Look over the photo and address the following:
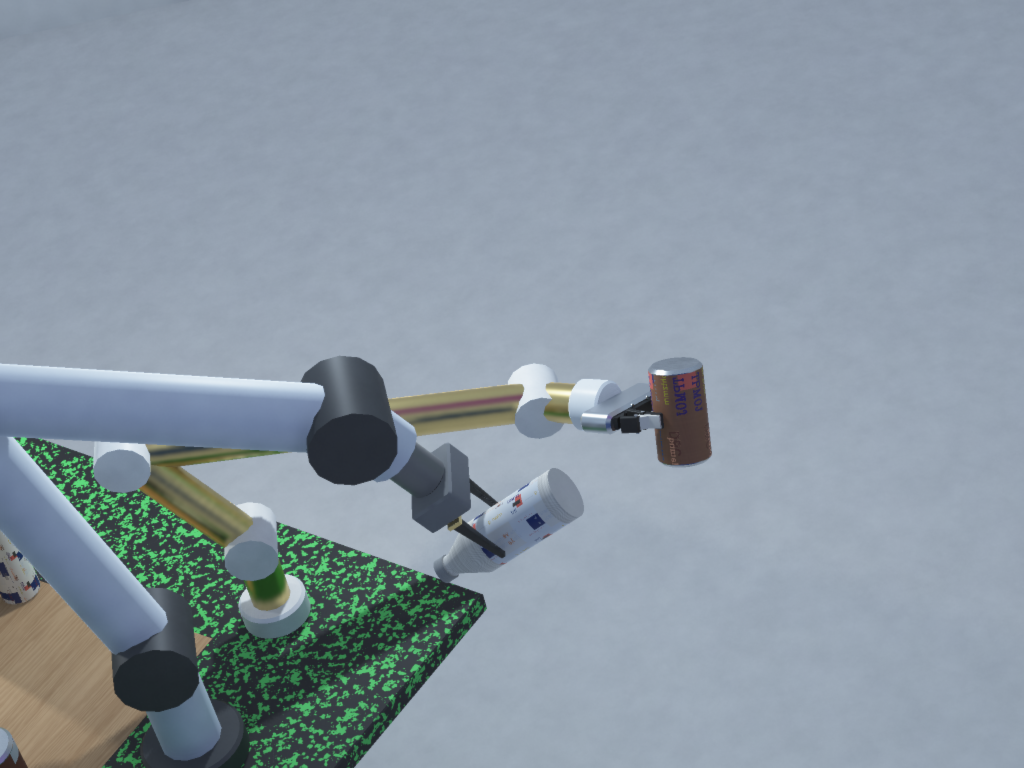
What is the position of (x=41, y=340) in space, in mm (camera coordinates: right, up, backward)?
(-1020, 94, -4474)

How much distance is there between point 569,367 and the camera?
4.053 m

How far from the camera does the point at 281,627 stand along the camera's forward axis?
2.577 m

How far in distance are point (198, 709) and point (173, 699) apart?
60 mm

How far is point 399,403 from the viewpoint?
2541mm

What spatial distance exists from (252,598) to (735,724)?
100.6 cm

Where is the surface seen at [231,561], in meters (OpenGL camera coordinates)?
(-0.341, -0.216, -2.509)

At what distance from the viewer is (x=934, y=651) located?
130.30 inches

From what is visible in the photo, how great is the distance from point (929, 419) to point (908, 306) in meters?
0.339

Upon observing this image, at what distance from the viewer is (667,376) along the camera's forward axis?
245.7cm

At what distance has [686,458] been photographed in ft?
8.143

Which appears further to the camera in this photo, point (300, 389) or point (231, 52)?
point (231, 52)

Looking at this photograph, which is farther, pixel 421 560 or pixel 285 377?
pixel 285 377

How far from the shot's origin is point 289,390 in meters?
2.165

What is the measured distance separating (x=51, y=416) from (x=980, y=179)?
266.0 cm

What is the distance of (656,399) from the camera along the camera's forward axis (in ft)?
8.128

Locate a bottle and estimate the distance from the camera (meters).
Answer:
(515, 525), 2.302 meters

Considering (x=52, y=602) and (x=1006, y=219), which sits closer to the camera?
(x=52, y=602)
